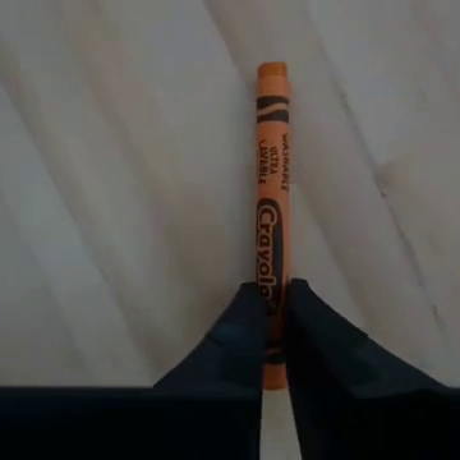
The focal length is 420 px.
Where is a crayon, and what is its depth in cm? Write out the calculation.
Pixel: (271, 82)
Edges: (272, 63), (272, 389)
Apparent span = 389 - 63 = 326 px
Physical span ≈ 7.9 cm
Depth = focal length × physical span / apparent span = 420 × 7.9 / 326 = 10.2 cm
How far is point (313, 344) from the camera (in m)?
0.074
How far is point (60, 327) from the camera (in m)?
0.103
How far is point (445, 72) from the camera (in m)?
0.107
